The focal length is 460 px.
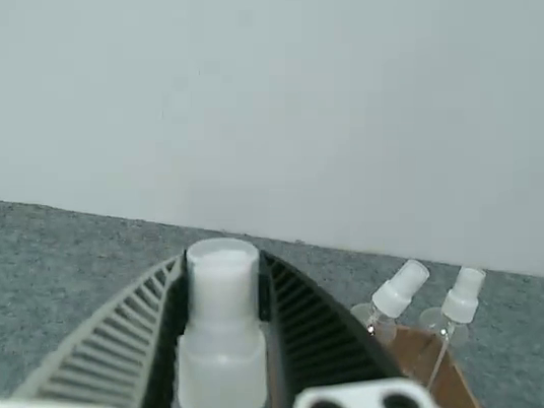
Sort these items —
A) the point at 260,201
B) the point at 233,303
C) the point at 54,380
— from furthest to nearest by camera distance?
1. the point at 260,201
2. the point at 233,303
3. the point at 54,380

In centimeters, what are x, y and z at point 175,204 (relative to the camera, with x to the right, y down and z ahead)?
(-11.5, 0.1, 53.7)

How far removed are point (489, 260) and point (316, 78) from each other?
15.38 inches

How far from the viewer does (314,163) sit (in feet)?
1.76

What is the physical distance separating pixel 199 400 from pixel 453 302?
29.5cm

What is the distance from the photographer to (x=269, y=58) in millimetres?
462

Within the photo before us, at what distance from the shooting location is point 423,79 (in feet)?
1.65

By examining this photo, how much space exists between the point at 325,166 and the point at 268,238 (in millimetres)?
119

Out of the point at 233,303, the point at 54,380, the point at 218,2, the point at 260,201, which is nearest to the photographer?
the point at 54,380

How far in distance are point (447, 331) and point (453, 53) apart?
0.29 metres

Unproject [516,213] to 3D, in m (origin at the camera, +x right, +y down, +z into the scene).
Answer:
(0.327, 0.013, 0.633)

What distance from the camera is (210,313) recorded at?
5.02 inches

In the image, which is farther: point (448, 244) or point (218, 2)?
point (448, 244)

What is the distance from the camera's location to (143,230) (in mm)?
523

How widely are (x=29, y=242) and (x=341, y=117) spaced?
0.35m

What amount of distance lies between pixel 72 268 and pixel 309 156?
0.28 m

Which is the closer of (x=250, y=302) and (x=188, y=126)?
(x=250, y=302)

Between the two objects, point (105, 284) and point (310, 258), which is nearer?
point (105, 284)

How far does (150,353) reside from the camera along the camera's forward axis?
88mm

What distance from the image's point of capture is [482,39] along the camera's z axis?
0.49 meters

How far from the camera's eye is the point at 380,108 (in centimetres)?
51.4

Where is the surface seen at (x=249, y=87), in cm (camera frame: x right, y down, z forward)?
(-2.4, -12.1, 47.4)

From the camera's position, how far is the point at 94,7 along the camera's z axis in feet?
1.34
